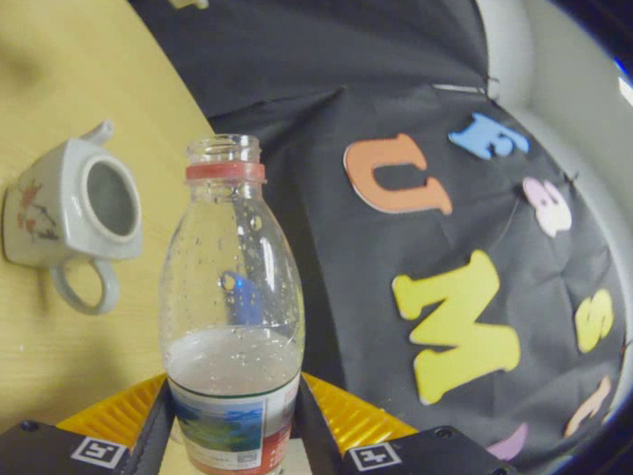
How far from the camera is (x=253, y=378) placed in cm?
9.3

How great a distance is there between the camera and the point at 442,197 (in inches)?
32.13

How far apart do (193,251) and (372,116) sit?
106.7 centimetres

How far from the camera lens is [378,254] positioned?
707mm

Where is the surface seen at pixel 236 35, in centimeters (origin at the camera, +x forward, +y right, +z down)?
(74.8, -20.7, -79.2)

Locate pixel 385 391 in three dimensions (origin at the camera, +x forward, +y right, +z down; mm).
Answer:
(545, 173, 370)

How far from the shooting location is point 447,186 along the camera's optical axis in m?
0.84

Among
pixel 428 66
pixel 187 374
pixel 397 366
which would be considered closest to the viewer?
pixel 187 374

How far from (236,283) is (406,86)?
4.534 feet

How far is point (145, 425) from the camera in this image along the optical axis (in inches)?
2.73

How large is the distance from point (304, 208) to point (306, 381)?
663mm

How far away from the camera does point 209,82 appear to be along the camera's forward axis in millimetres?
870

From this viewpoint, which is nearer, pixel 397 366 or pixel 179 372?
pixel 179 372

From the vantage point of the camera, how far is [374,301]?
2.131 ft

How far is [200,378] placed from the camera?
8.9 centimetres

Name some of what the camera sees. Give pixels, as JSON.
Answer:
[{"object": "clear water bottle", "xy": [234, 279]}]

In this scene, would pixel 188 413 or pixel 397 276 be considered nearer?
pixel 188 413

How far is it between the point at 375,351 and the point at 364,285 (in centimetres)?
17.4
